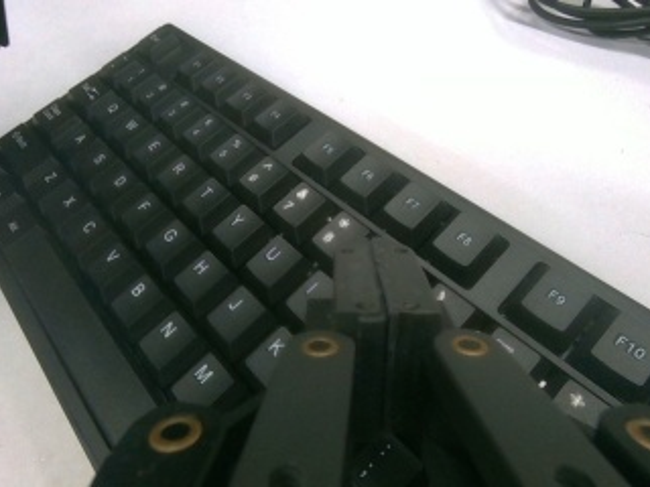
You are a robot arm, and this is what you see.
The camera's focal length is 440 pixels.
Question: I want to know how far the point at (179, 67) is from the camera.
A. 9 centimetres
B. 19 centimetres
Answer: B

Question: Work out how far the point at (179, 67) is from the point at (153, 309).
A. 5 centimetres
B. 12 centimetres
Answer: B

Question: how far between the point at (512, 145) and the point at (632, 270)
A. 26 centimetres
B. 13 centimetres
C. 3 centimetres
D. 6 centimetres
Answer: D

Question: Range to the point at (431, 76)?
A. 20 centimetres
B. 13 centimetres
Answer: A

